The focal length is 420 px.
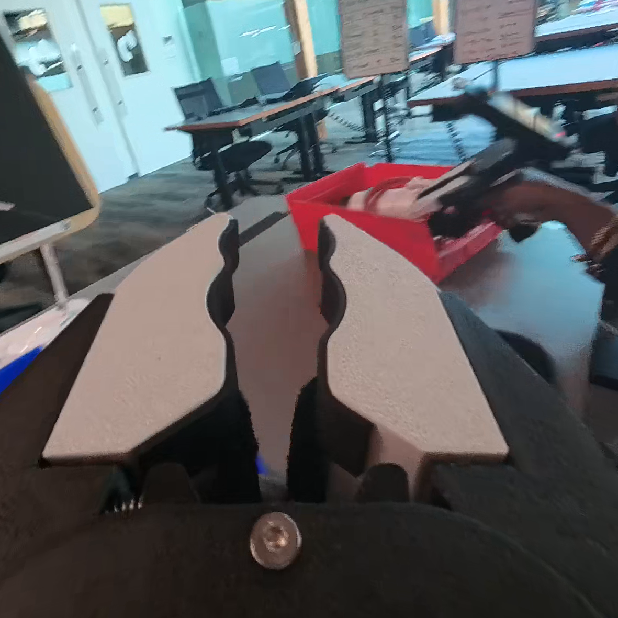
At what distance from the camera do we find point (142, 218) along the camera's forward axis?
11.636 ft

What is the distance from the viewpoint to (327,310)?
10.5 cm

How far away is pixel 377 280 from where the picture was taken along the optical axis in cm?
9.8

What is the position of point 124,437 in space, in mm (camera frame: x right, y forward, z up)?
(-29, 66, -19)

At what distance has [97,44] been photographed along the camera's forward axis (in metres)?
4.313

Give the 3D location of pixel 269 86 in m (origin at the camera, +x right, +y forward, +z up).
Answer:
(-0.411, 3.986, 2.296)

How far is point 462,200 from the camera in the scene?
0.496m

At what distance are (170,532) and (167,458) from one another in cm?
1.5

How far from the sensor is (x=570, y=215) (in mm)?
435

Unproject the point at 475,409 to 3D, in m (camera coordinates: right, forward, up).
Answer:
(0.027, 0.074, -0.015)

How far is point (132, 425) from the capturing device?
6.8 centimetres

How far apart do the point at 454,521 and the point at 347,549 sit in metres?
0.014

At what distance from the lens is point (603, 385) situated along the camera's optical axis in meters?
0.496

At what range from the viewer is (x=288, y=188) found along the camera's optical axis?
11.682ft
